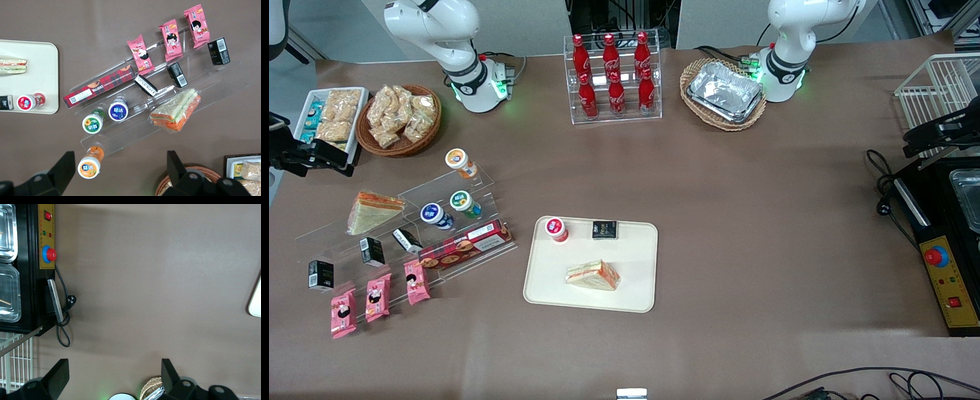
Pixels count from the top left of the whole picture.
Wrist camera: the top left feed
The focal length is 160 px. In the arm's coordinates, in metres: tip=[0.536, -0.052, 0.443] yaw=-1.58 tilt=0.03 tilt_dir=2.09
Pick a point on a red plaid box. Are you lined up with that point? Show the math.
Red plaid box: at (99, 86)
Going straight down, the gripper lands at: (133, 96)
Gap right in the image ≈ -0.100 m
Gap up in the image ≈ 0.042 m
Image right, in the arm's axes = (cos(yaw), sin(yaw)) = (cos(-1.58), sin(-1.58)) = (-0.009, -1.000)
Image up, in the arm's axes = (-sin(yaw), cos(yaw)) = (1.000, -0.009)
Move = gap right × image right + gap up × image up = -0.100 × (-0.009, -1.000) + 0.042 × (1.000, -0.009) = (0.043, 0.100) m
Goal = tip + move = (0.536, -0.052) + (0.043, 0.100) = (0.579, 0.048) m
Distance to move = √(0.043² + 0.100²) = 0.109 m
Lined up (within 0.02 m)? 0.109 ≥ 0.02, so no
